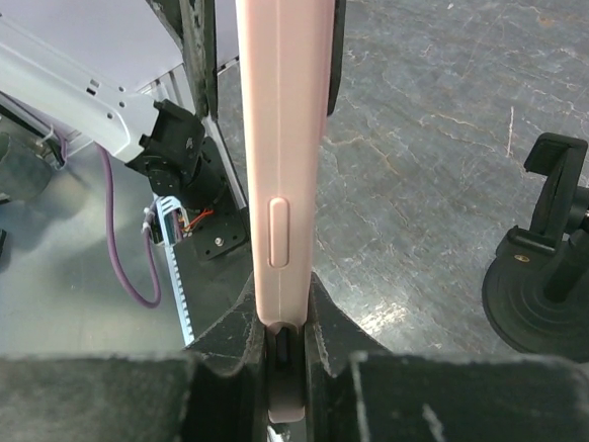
camera range to the small black forked stand located at <554, 274>	308 mm
z offset the spot at <440, 312> from the spot at <341, 11>	284 mm
camera-to-spot at <49, 77> distance	351 mm
the spot at <85, 323> camera range	533 mm
